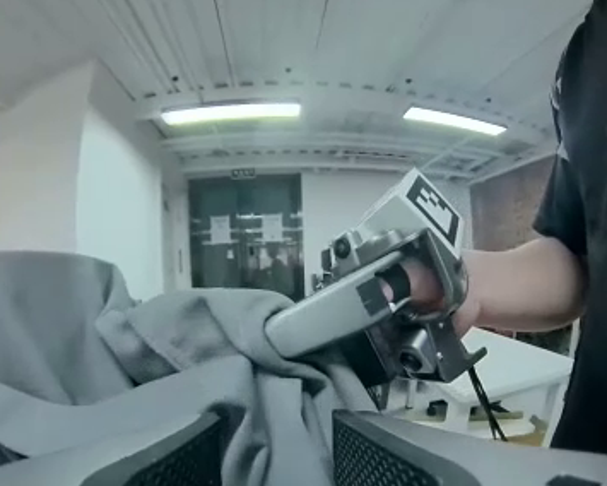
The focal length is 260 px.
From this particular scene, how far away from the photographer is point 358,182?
4511 millimetres

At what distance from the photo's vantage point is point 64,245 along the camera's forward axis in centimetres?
137.7

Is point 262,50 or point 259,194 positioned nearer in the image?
point 262,50

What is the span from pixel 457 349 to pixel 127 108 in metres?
3.02

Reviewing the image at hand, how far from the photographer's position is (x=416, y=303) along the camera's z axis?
16.8 centimetres

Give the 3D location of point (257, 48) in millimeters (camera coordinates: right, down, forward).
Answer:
(-343, -1633, 1941)

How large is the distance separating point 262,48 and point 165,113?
0.97 metres

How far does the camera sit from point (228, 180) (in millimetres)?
4252

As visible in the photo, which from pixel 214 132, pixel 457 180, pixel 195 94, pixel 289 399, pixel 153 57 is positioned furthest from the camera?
pixel 457 180

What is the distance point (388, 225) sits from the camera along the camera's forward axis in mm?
192

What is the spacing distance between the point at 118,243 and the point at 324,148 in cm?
312.5

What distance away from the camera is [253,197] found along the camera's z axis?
14.058ft

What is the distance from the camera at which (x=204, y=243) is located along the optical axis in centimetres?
410.5

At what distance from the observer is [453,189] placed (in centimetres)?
449.9

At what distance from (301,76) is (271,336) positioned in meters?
2.76

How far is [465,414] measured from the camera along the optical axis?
60.4 centimetres

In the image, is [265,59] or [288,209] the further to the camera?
[288,209]

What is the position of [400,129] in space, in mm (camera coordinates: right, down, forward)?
(1321, -1561, 3401)

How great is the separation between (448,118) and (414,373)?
291.2cm

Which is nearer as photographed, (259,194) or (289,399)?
(289,399)

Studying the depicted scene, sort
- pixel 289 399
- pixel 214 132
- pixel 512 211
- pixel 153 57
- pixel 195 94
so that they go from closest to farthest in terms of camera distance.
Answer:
1. pixel 289 399
2. pixel 153 57
3. pixel 195 94
4. pixel 214 132
5. pixel 512 211

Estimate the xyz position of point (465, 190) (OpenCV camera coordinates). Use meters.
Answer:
(2.995, -1.033, 4.500)

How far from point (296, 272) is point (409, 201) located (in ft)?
13.54
